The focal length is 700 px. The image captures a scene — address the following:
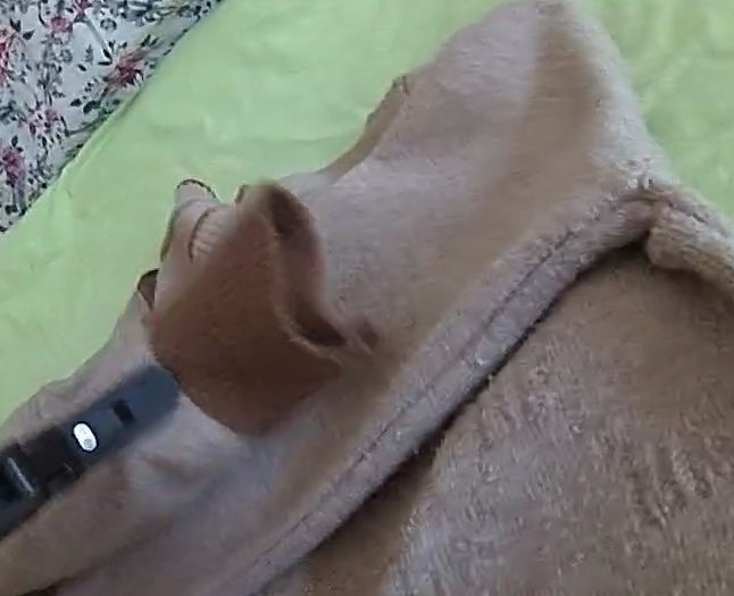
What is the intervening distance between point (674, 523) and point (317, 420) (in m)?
0.13

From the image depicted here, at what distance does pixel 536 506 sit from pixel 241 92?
15.35 inches

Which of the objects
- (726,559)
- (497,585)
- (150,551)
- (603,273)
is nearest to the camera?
(726,559)

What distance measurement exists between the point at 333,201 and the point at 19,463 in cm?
16.9

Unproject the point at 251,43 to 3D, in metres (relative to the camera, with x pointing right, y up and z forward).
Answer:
(-0.081, 0.180, 0.464)

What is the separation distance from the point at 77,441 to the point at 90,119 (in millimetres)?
417

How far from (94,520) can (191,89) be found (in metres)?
0.34

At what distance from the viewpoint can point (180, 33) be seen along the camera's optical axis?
0.50 metres

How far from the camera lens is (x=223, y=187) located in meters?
0.45

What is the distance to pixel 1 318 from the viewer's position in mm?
605

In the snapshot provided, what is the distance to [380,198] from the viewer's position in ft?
0.91

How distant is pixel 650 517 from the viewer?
0.12m

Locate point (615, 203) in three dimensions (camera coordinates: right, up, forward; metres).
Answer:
(0.058, 0.024, 0.159)

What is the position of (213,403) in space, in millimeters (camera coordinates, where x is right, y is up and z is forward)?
(-52, -34, 230)

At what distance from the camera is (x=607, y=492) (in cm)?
13.6

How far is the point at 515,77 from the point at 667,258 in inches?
4.97

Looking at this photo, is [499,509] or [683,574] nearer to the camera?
[683,574]

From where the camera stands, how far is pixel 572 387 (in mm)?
155

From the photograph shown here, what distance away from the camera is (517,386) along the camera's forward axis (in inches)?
6.53

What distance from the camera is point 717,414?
0.406ft

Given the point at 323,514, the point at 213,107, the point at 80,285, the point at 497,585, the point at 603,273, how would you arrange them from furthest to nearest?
1. the point at 80,285
2. the point at 213,107
3. the point at 323,514
4. the point at 603,273
5. the point at 497,585

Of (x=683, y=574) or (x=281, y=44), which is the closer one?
(x=683, y=574)

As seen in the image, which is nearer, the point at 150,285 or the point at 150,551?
the point at 150,551
